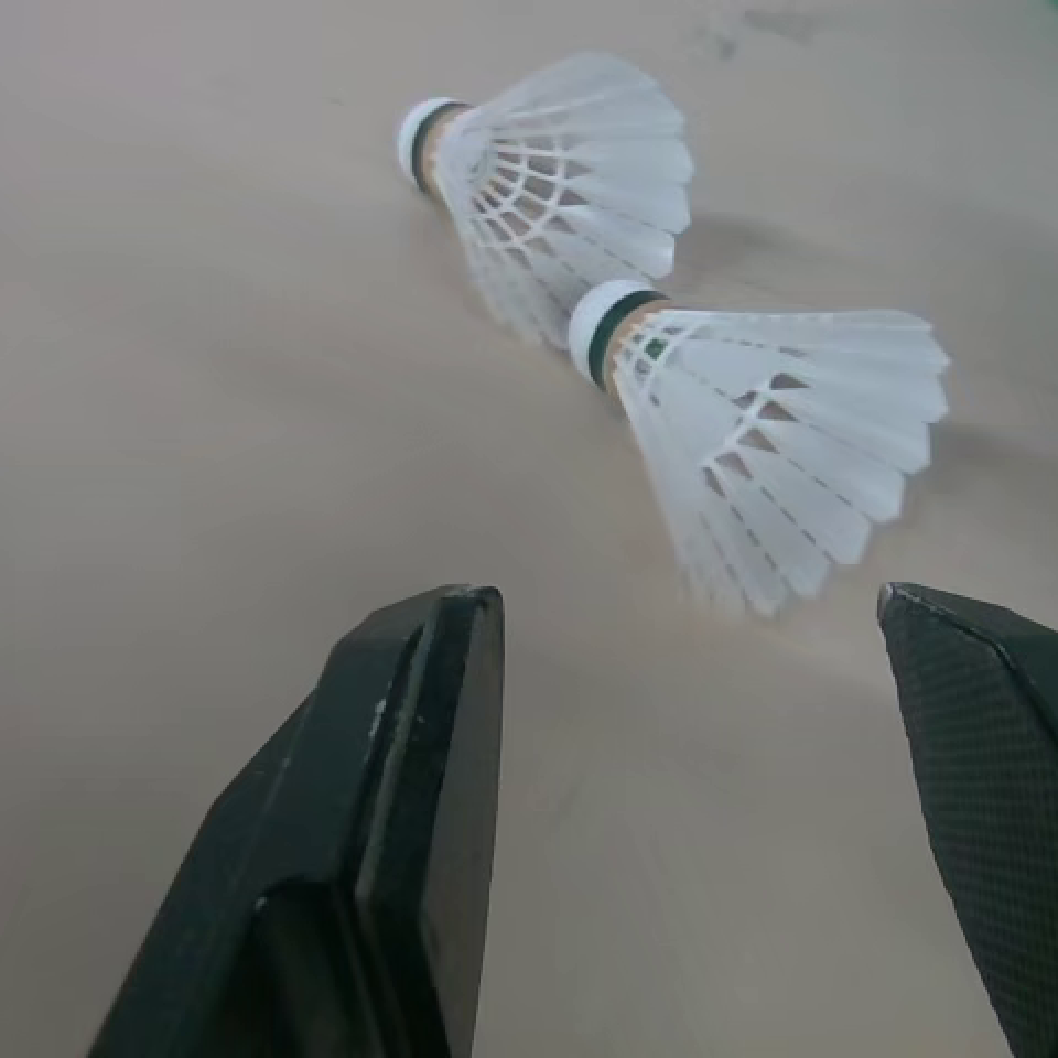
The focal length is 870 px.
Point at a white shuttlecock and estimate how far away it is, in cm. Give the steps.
Position in the image: (563, 177)
Edge pixels: (464, 243), (678, 111)
Size in the image = √((678 - 464)² + (243 - 111)²) = 251 px
Real size ≈ 6.5 cm
Distance = focal length × real size / size in the image = 870 × 6.5 / 251 = 22.5 cm
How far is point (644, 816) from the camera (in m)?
0.117
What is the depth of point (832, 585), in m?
0.161
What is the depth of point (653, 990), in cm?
9.6
